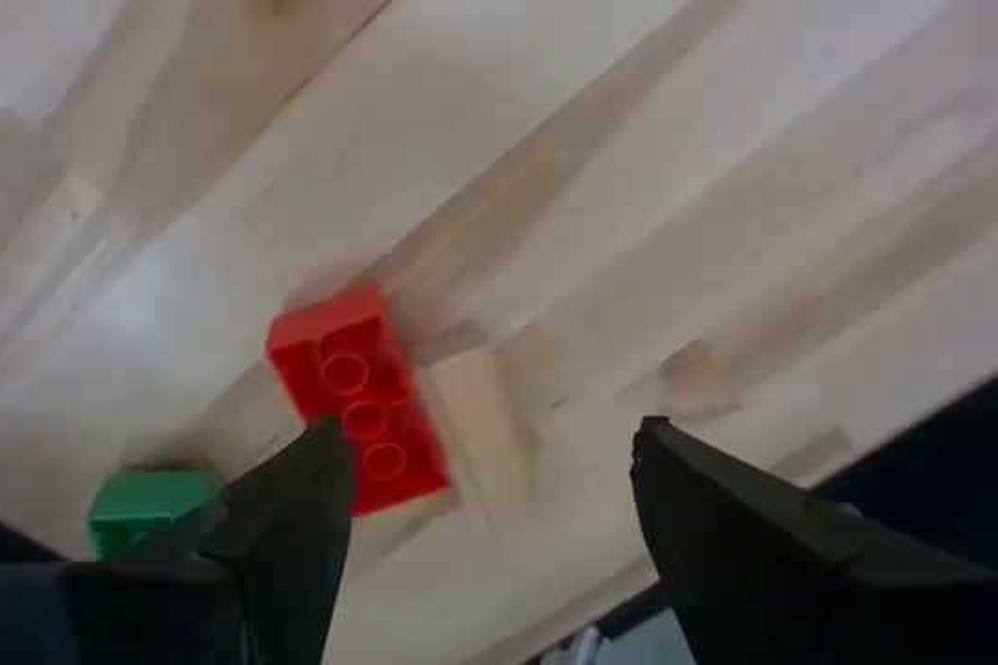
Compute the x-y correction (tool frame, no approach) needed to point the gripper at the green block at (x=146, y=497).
left by 102 mm and down by 54 mm
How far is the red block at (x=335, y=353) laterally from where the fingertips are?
left by 39 mm
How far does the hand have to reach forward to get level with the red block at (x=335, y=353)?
around 53 mm
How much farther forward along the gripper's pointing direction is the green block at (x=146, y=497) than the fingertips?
around 60 mm
